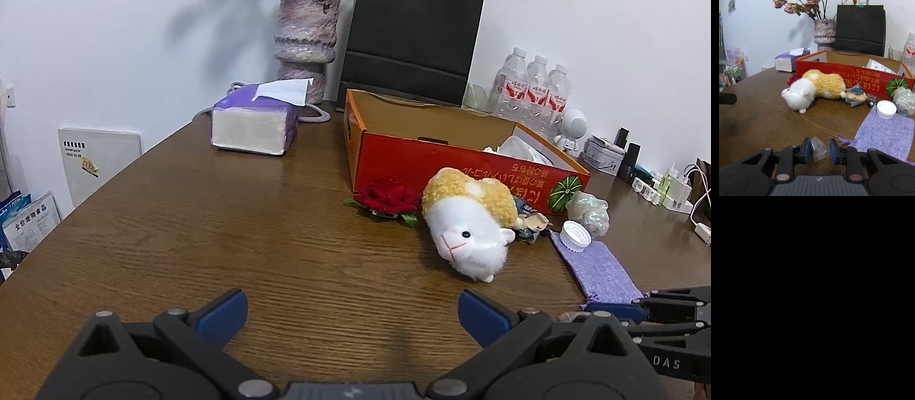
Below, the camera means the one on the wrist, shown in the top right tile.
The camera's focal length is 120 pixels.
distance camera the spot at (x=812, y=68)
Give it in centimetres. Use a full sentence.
The depth of the spot at (x=812, y=68) is 33.7 cm.
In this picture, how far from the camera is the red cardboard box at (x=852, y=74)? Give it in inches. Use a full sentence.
The camera sees the red cardboard box at (x=852, y=74) at a depth of 11.5 in.
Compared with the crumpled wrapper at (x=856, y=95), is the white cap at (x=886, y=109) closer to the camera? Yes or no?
yes
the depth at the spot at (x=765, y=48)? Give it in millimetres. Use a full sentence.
Seen from the camera, the spot at (x=765, y=48) lies at a depth of 1161 mm.
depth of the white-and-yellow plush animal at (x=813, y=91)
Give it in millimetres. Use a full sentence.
The distance between the lens and the white-and-yellow plush animal at (x=813, y=91) is 247 mm.
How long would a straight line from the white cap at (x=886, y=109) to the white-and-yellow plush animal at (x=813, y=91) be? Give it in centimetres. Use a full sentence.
The vector from the white cap at (x=886, y=109) to the white-and-yellow plush animal at (x=813, y=91) has a length of 14.8 cm.
